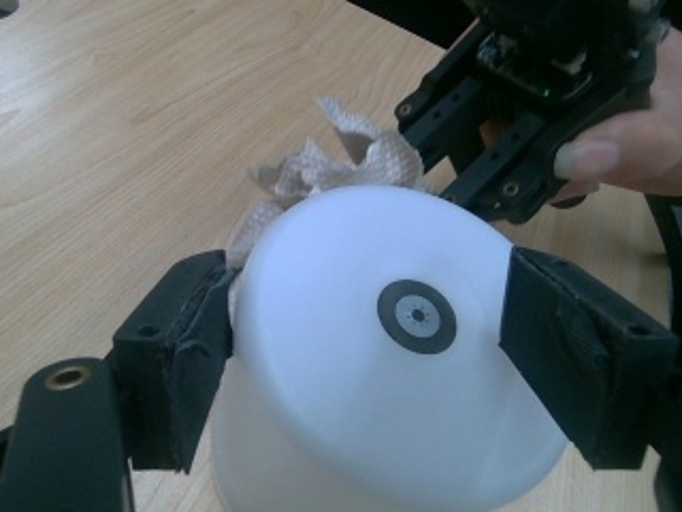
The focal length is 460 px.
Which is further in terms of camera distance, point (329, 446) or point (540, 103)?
point (540, 103)

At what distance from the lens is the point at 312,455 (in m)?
0.075

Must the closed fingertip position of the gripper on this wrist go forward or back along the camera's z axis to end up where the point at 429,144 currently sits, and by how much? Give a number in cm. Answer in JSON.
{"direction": "forward", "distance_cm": 8.2}

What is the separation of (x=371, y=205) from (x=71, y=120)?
0.244 meters

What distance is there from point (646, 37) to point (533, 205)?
0.205 feet

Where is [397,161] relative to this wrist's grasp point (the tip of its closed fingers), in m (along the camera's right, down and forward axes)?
(0.017, -0.043, 0.061)

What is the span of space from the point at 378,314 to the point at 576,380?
35 mm

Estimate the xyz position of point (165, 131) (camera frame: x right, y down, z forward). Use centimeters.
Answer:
(-11.1, -7.8, 28.5)

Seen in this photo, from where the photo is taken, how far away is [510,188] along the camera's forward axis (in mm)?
171

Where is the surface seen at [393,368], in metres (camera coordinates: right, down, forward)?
(0.009, 0.020, 0.084)

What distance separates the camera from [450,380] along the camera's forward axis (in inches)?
3.39

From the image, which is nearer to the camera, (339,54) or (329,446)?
(329,446)

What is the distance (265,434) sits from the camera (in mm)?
84

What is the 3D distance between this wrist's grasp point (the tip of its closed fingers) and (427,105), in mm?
116

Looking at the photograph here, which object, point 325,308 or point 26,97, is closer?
point 325,308

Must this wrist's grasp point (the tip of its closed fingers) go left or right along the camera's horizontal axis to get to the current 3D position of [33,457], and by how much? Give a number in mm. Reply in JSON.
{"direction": "left", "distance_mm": 37}

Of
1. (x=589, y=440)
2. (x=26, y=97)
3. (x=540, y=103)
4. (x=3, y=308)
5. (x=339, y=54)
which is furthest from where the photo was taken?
(x=339, y=54)

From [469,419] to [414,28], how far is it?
481 mm

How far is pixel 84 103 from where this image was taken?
279mm

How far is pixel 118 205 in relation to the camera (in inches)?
9.57

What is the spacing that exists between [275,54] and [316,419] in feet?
1.148

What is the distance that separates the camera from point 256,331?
82 mm

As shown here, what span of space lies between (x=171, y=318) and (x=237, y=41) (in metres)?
0.349

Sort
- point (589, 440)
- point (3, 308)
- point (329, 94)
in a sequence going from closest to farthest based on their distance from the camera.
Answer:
point (589, 440)
point (3, 308)
point (329, 94)

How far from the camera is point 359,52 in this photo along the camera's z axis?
405 millimetres

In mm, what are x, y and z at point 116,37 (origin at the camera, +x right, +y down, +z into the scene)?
(-163, -159, 326)

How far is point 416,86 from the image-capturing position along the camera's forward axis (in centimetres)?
39.7
